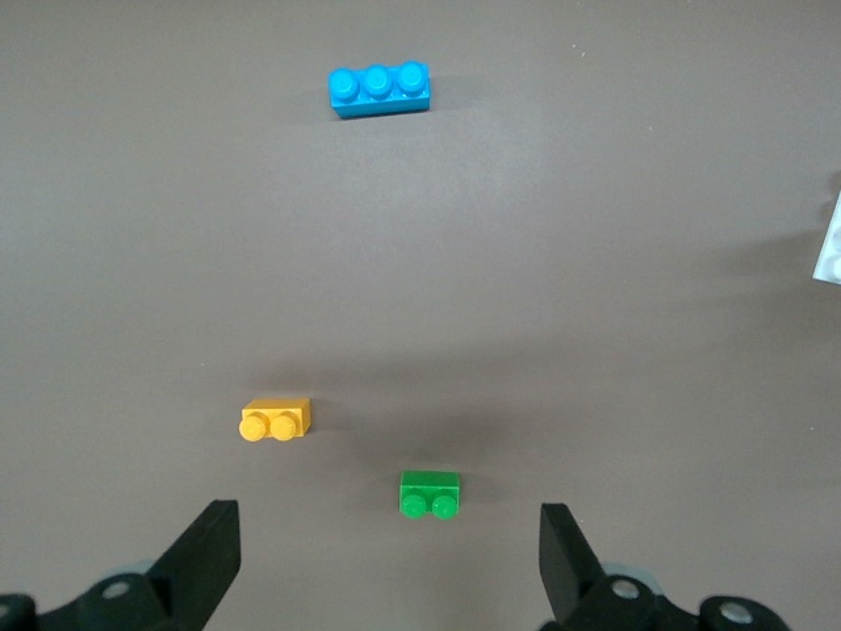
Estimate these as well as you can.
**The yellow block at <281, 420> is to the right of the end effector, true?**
No.

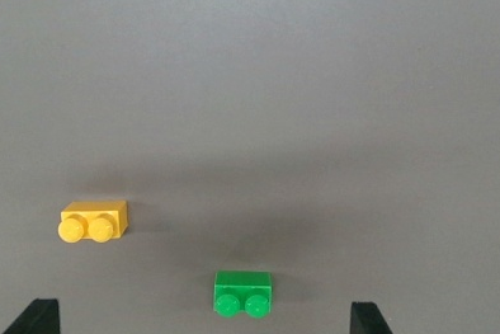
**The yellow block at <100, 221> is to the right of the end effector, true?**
No.

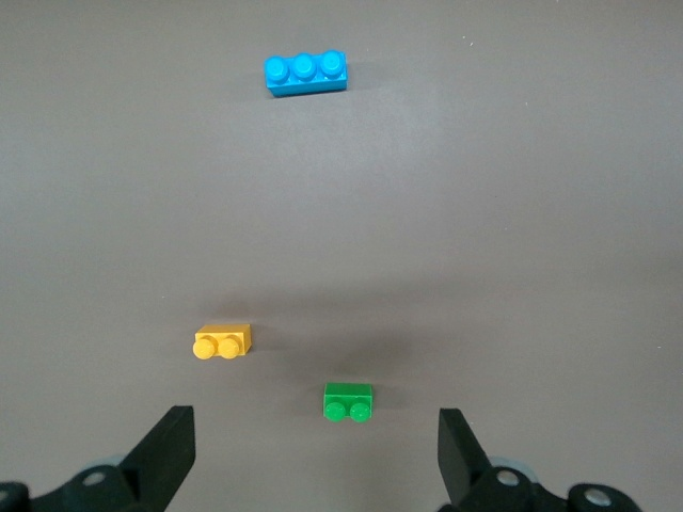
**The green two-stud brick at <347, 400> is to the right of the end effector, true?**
Yes.

